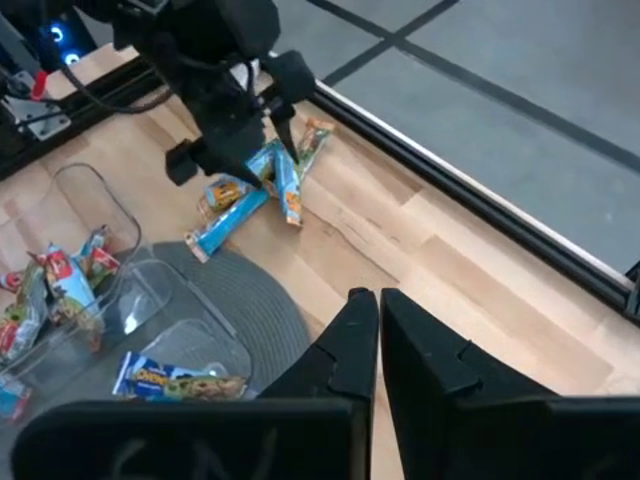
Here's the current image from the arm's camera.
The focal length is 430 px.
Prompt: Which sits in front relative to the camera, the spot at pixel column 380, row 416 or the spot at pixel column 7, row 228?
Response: The spot at pixel column 380, row 416.

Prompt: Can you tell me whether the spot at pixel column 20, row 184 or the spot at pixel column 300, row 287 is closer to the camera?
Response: The spot at pixel column 300, row 287.

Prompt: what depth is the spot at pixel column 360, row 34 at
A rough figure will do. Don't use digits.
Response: Two thousand one hundred thirty-six millimetres.

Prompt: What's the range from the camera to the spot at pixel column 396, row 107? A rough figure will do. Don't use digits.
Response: One thousand eight hundred eighteen millimetres.

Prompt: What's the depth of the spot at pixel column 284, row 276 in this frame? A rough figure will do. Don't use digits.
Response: Five hundred millimetres.

